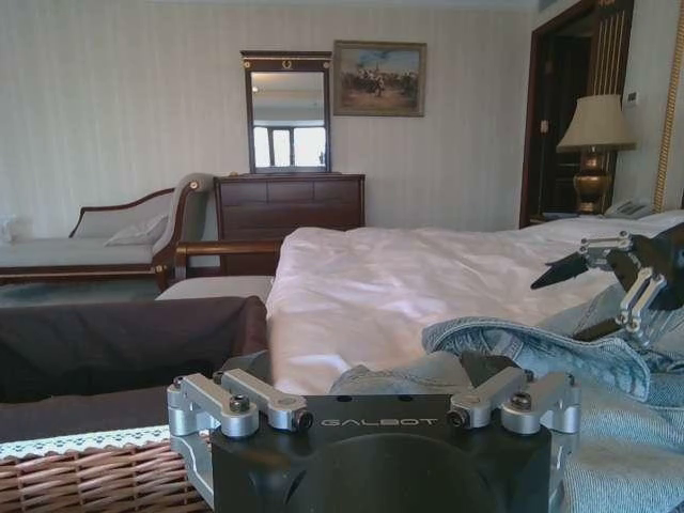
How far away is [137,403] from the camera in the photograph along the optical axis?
0.381 m

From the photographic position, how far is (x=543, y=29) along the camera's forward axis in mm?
3471

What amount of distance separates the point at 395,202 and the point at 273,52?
1629 mm

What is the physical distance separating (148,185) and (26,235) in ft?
3.647

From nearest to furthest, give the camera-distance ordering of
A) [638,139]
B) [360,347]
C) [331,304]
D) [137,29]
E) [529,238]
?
[360,347], [331,304], [529,238], [638,139], [137,29]

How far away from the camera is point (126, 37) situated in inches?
131.87

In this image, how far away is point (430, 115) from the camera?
3732mm

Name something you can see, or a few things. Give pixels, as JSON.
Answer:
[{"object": "jacket", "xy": [534, 357]}]

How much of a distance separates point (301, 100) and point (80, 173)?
195.2 cm

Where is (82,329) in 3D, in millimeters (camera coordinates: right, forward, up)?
(-400, 644, -103)

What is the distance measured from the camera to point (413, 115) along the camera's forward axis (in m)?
3.712

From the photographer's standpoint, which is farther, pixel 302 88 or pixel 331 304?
pixel 302 88

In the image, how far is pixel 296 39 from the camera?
349.1 cm

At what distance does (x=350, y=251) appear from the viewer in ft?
4.327

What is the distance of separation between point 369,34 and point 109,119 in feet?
7.466

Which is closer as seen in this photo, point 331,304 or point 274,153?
point 331,304

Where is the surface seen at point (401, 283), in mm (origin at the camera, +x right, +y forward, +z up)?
(119, 868, -44)

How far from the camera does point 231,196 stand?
320.3 cm
